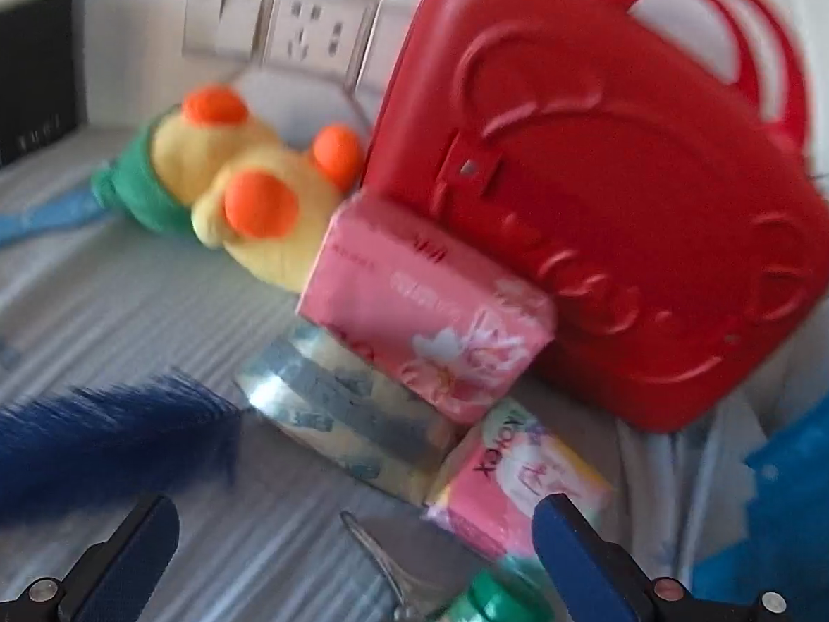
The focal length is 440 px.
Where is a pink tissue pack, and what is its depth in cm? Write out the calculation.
Location: (405, 294)
Opposite edges: (325, 237), (521, 372)
Size in pixels = sqrt((521 - 325)**2 + (372 - 237)**2) = 238 px
Actual size ~ 11.1 cm
Distance = focal length * actual size / size in pixels = 440 * 11.1 / 238 = 20.5 cm
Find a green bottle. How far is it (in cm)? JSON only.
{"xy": [499, 616], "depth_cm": 14.4}
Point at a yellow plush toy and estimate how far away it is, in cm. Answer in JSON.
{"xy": [213, 170], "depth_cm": 23.2}
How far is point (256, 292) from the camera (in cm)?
27.6
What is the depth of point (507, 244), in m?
0.21
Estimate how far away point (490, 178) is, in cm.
18.9
